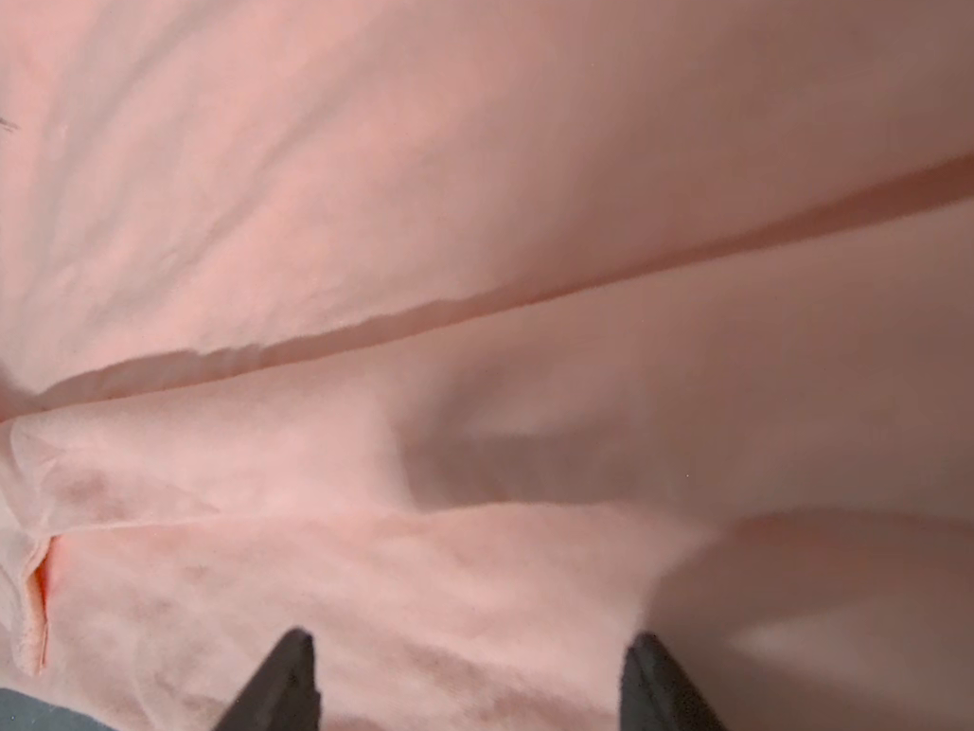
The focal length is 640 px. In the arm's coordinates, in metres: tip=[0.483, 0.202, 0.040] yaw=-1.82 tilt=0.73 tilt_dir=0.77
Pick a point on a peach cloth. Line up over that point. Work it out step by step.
Peach cloth: at (689, 184)
Going straight down, the gripper lands at: (545, 588)
Offset right in the picture ≈ 0.025 m
Offset up in the picture ≈ 0.065 m
Picture right, in the arm's axes = (cos(yaw), sin(yaw)) = (cos(-1.82), sin(-1.82)) = (-0.247, -0.969)
Picture up, in the arm's axes = (-sin(yaw), cos(yaw)) = (0.969, -0.247)
Move = offset right * picture right + offset up * picture up = 0.025 * (-0.247, -0.969) + 0.065 * (0.969, -0.247) = (0.057, -0.040) m
Goal = tip + move = (0.483, 0.202) + (0.057, -0.040) = (0.540, 0.162) m
Length of the move = sqrt(0.057^2 + (-0.040)^2) = 0.070 m
Lined up before the move (within 0.02 m)? 0.070 >= 0.02, so no
